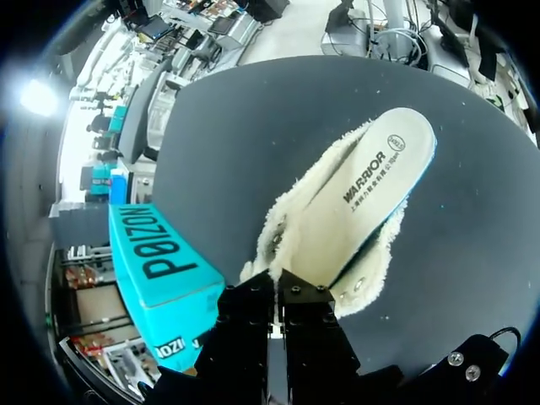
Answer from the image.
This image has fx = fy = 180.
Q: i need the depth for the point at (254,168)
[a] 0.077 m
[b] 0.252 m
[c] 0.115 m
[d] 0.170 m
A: [b] 0.252 m
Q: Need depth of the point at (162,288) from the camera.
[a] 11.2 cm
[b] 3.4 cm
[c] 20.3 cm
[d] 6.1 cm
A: [c] 20.3 cm
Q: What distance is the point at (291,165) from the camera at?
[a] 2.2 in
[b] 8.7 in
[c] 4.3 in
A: [b] 8.7 in
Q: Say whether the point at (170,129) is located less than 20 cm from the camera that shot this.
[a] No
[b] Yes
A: [a] No
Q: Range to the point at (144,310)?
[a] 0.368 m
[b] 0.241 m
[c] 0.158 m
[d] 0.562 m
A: [c] 0.158 m
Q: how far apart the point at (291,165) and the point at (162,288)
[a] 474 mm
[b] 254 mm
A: [b] 254 mm
